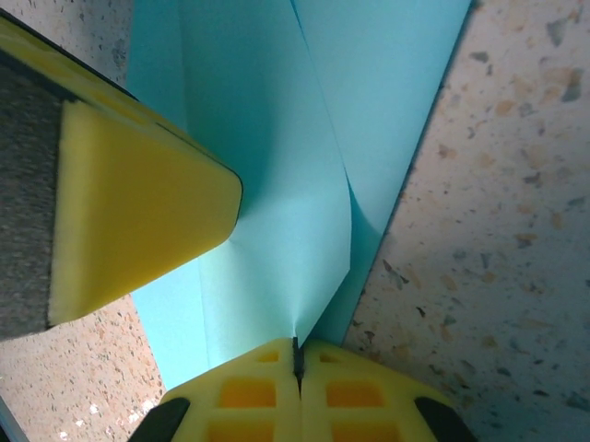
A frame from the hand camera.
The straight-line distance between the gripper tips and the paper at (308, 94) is 0.065 metres.
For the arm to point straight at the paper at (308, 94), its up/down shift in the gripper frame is 0.063 metres up.
